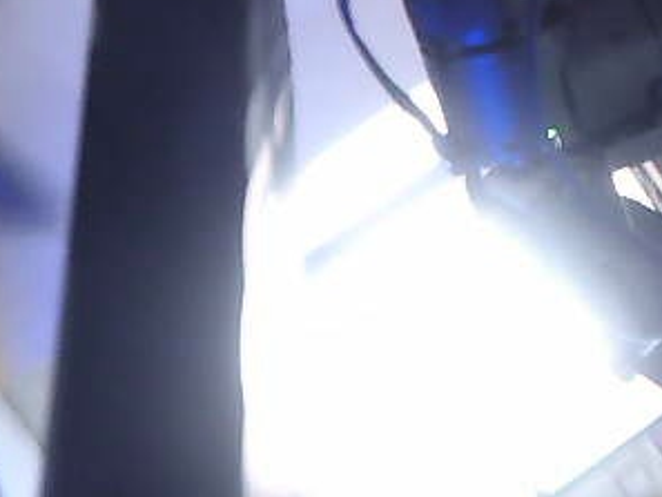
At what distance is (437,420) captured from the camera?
305.5 centimetres

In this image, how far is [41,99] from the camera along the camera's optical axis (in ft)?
2.000

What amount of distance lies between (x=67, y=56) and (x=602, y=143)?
1.200 feet

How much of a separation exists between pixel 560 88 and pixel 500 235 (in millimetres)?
59

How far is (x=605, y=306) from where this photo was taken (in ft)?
1.192

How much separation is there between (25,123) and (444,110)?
13.16 inches

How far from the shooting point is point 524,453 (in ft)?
10.111

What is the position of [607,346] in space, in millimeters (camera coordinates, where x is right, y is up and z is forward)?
(100, -35, 370)

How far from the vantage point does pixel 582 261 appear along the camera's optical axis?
0.359 meters

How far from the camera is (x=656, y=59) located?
352 mm

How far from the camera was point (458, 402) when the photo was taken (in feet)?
10.040

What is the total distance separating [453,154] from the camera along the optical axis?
0.375 meters

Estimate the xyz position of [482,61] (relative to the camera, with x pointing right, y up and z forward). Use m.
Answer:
(0.052, 0.064, 0.342)

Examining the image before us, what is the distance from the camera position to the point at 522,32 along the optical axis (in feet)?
1.103

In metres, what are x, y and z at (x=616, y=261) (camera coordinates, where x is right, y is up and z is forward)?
(0.101, -0.005, 0.360)
